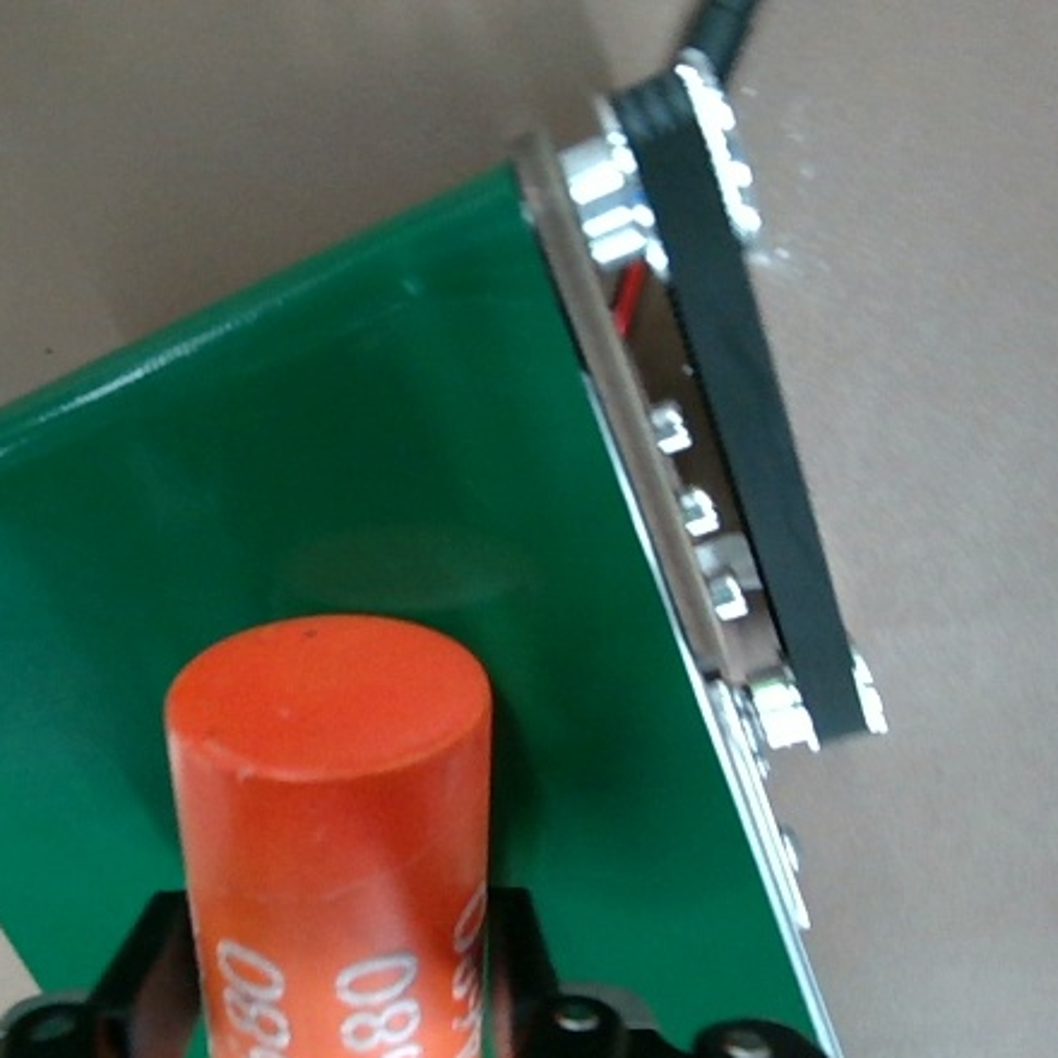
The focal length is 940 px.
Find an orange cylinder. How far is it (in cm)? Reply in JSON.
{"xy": [323, 821], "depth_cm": 12.2}
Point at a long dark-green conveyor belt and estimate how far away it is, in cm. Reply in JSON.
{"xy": [229, 554], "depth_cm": 15.3}
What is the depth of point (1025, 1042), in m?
0.24
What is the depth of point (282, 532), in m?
0.15
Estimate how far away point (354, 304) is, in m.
0.14
